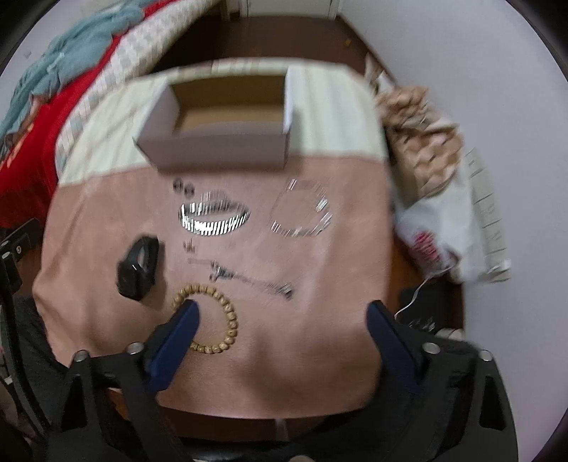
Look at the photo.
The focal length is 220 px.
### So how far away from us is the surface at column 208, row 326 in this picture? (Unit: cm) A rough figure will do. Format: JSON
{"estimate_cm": 21}

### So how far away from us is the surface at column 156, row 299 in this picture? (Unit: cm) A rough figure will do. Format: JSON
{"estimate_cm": 22}

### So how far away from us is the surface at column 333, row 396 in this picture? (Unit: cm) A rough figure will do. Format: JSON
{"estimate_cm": 20}

